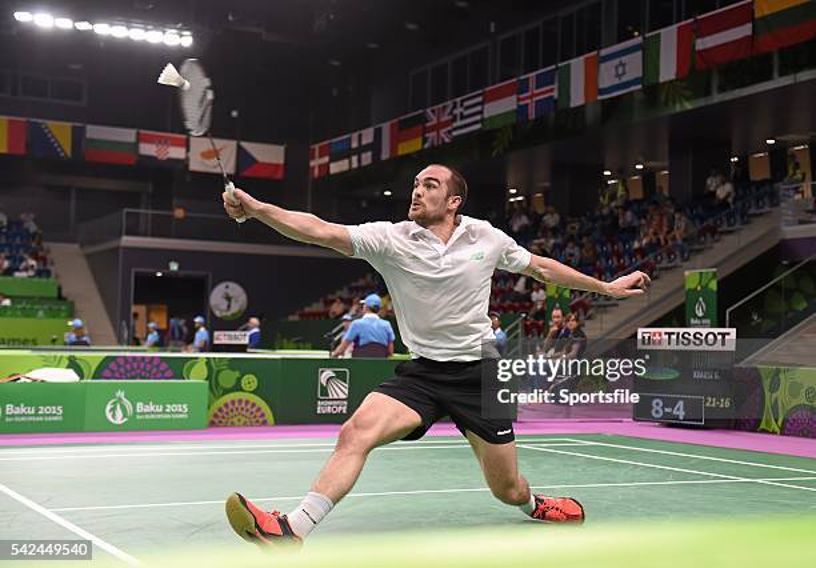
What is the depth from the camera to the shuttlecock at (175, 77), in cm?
484.4
